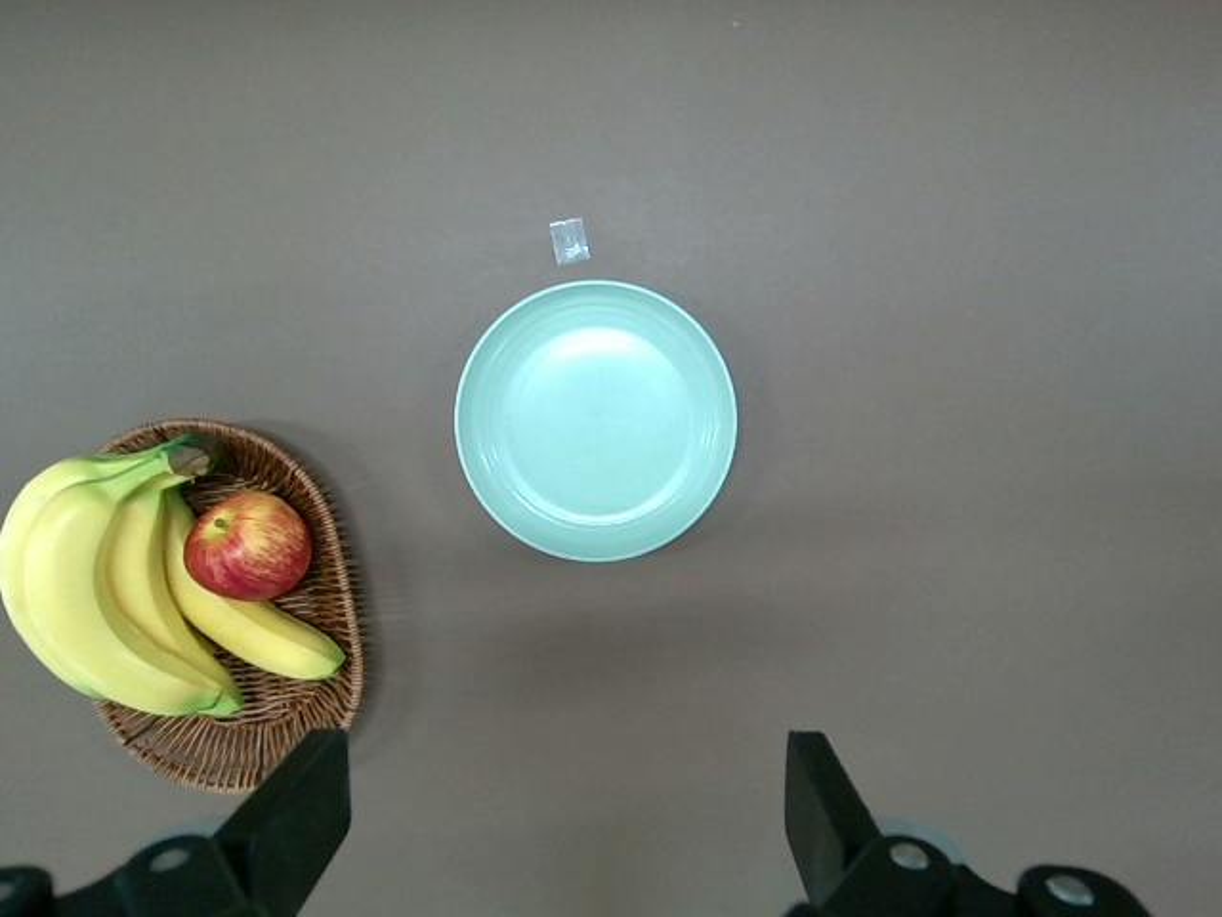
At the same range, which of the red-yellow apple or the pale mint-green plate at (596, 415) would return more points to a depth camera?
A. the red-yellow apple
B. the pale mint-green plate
B
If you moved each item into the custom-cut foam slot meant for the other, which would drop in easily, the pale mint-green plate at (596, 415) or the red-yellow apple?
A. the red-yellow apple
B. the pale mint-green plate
A
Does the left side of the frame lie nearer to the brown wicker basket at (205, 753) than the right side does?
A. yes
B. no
A
